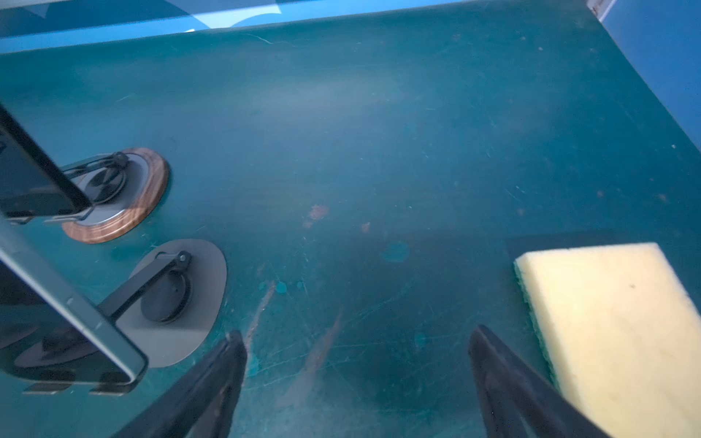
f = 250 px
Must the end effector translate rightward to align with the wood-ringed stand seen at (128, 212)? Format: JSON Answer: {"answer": false}
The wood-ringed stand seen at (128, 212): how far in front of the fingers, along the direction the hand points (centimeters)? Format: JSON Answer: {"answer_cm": 12.4}
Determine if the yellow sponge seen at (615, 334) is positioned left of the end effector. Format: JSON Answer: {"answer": false}
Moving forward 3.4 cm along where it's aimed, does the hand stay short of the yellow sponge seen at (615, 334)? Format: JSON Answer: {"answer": false}
